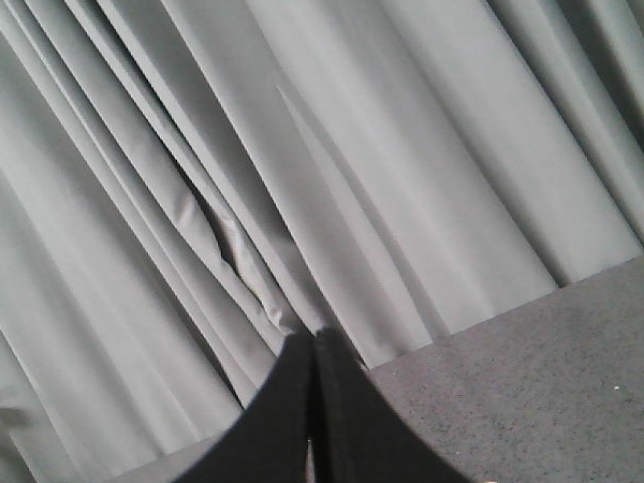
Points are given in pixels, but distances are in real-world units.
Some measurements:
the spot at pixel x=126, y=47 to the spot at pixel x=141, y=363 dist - 516 millimetres
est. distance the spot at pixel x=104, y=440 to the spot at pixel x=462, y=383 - 677 millimetres
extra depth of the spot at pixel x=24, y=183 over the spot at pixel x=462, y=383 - 225 millimetres
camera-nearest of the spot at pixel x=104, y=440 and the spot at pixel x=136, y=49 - The spot at pixel x=136, y=49
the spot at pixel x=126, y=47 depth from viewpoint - 740 millimetres
